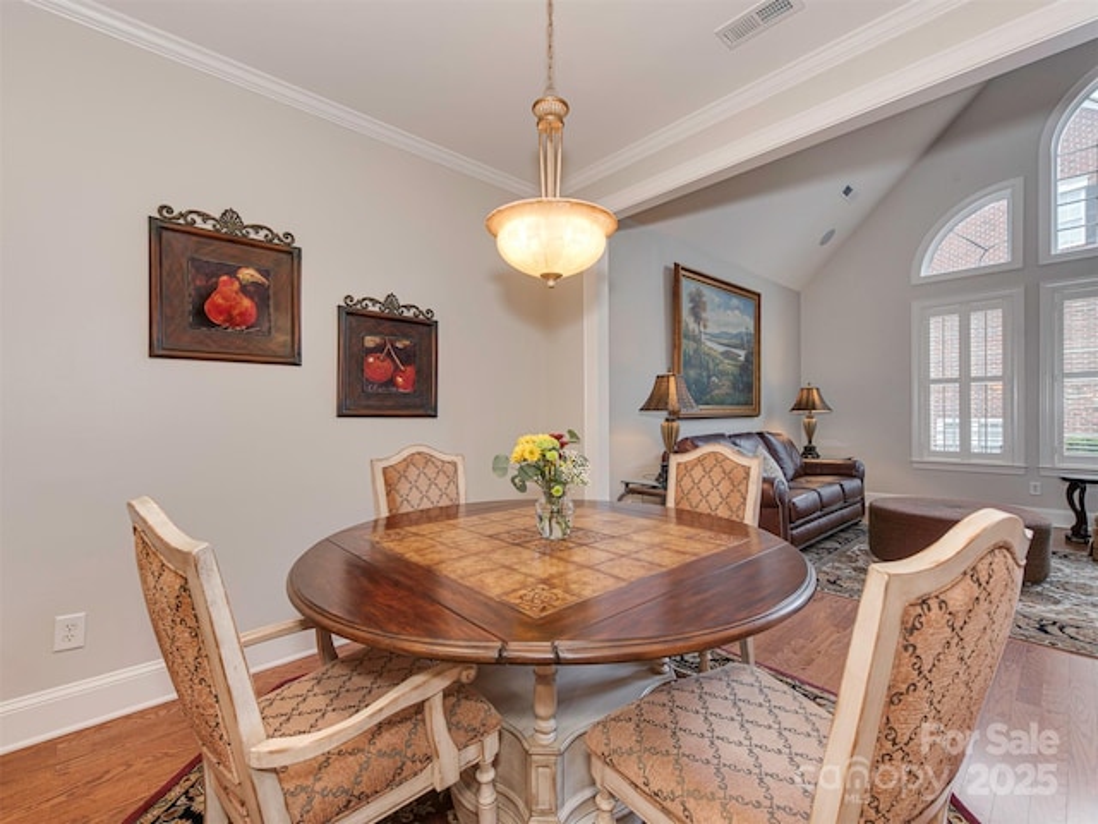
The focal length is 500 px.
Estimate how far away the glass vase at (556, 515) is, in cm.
163.2
